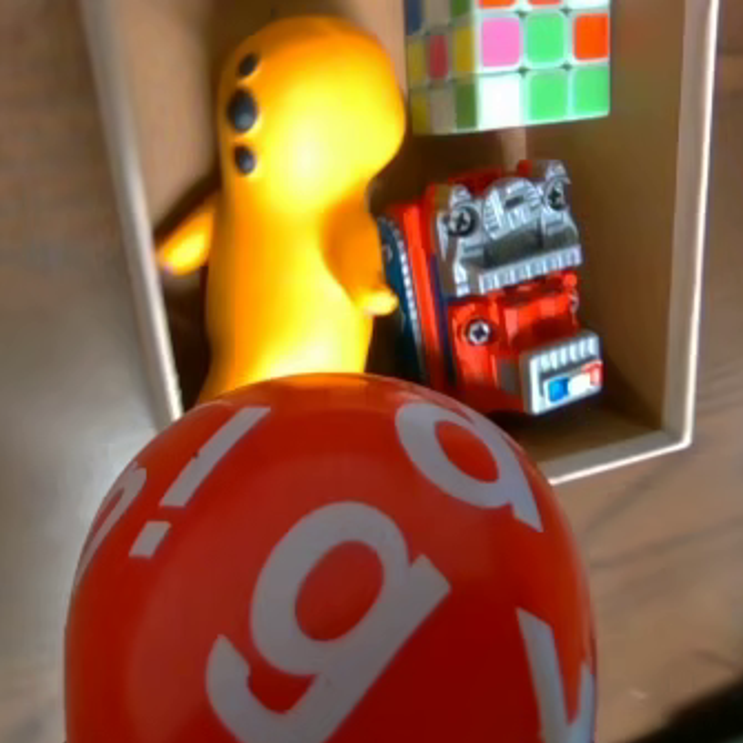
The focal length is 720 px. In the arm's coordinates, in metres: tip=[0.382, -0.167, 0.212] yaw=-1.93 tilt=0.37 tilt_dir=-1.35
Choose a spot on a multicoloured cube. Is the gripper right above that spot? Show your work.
Multicoloured cube: pixel (506, 56)
Where the gripper would land: (146, 352)
Error right in the picture ~ 0.121 m
Error up in the picture ~ 0.110 m
Picture right, in the arm's axes = (cos(yaw), sin(yaw)) = (cos(-1.93), sin(-1.93)) = (-0.352, -0.936)
Picture up, in the arm's axes = (-sin(yaw), cos(yaw)) = (0.936, -0.352)
Move = error right * picture right + error up * picture up = 0.121 * (-0.352, -0.936) + 0.110 * (0.936, -0.352) = (0.060, -0.152) m
New position = tip + move = (0.382, -0.167) + (0.060, -0.152) = (0.442, -0.319) m
Distance to move = sqrt(0.060**2 + (-0.152)**2) = 0.163 m
Lined up (within 0.02 m)? 0.163 >= 0.02, so no
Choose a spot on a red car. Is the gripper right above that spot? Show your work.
Red car: pixel (500, 351)
Where the gripper would land: (146, 352)
Error right in the picture ~ 0.123 m
Error up in the picture ~ 0.007 m
Picture right, in the arm's axes = (cos(yaw), sin(yaw)) = (cos(-1.93), sin(-1.93)) = (-0.352, -0.936)
Picture up, in the arm's axes = (-sin(yaw), cos(yaw)) = (0.936, -0.352)
Move = error right * picture right + error up * picture up = 0.123 * (-0.352, -0.936) + 0.007 * (0.936, -0.352) = (-0.037, -0.118) m
New position = tip + move = (0.382, -0.167) + (-0.037, -0.118) = (0.345, -0.285) m
Distance to move = sqrt((-0.037)**2 + (-0.118)**2) = 0.124 m
Lined up (within 0.02 m)? 0.124 >= 0.02, so no
